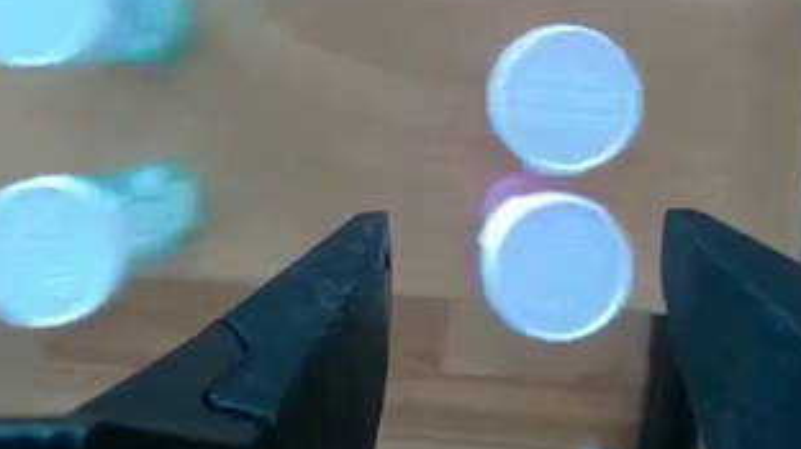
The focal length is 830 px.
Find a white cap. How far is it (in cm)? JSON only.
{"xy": [555, 250], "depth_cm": 14.7}
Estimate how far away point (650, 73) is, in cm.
21.2
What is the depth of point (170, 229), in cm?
20.4
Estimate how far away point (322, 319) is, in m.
0.07
